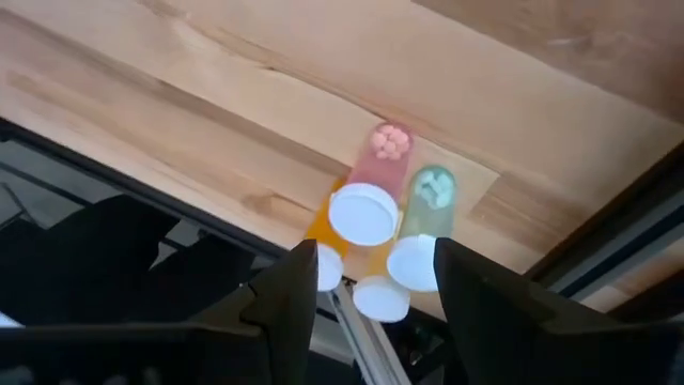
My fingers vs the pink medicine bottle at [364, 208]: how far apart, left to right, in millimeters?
left 5
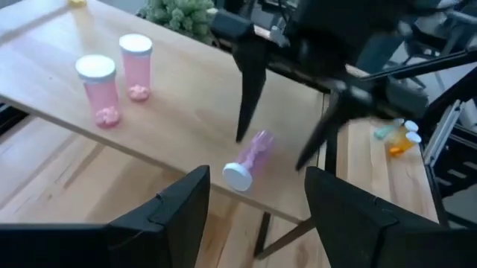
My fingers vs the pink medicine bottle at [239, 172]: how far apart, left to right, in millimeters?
left 11
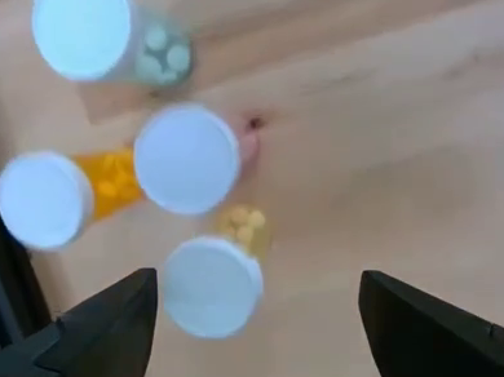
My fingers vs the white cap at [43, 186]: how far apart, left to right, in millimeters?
left 58
